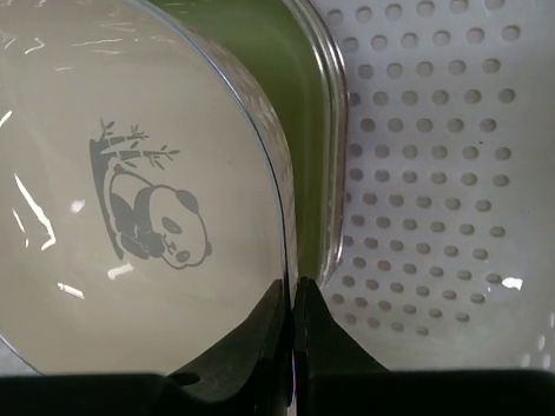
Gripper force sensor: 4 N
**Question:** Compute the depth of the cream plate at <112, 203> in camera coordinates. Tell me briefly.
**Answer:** The cream plate at <112, 203> sits 194 millimeters from the camera.

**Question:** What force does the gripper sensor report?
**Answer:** The gripper sensor reports a force of 4 N.

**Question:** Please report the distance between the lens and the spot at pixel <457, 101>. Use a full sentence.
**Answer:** From the viewpoint of this photo, the spot at pixel <457, 101> is 171 millimeters away.

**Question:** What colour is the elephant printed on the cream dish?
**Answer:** The animal printed on the dish is a grey panda, not an elephant.

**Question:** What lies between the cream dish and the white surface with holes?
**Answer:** A green item with a shiny, clear-looking rim lies between them.

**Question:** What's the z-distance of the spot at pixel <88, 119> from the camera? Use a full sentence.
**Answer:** From where the picture was taken, the spot at pixel <88, 119> is about 182 millimeters away.

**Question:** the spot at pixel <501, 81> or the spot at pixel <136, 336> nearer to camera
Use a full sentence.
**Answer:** The spot at pixel <501, 81> and the spot at pixel <136, 336> differ in depth, and the closer of them is the spot at pixel <501, 81>.

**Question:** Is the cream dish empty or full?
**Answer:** Empty

